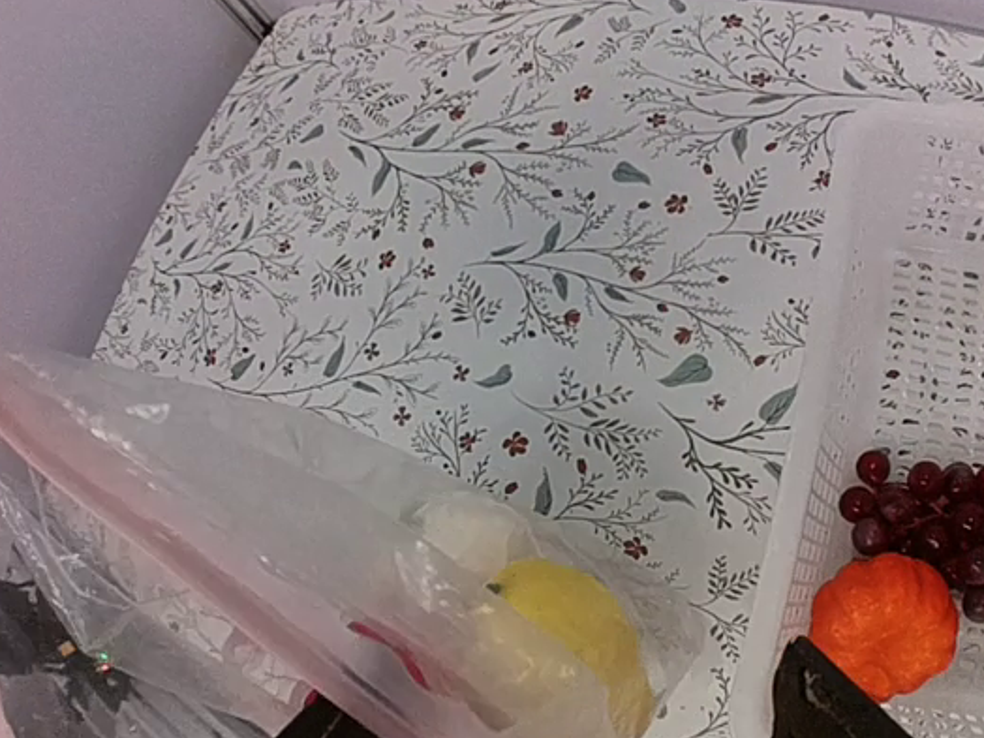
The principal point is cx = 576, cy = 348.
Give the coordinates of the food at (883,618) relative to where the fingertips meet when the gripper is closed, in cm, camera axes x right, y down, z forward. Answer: (14.1, 7.3, 16.2)
